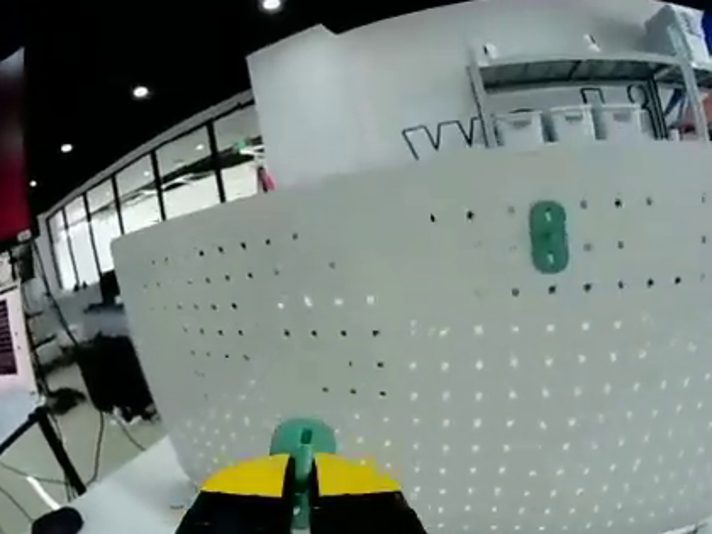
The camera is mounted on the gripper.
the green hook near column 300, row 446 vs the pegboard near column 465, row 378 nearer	green hook
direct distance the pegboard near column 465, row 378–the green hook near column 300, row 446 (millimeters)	164
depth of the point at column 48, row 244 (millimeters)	4540
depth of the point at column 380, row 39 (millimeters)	2389
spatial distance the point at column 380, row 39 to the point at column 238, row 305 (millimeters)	2777
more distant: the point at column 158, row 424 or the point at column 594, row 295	point at column 158, row 424
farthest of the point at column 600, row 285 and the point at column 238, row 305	point at column 238, row 305
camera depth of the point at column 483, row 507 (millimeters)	259
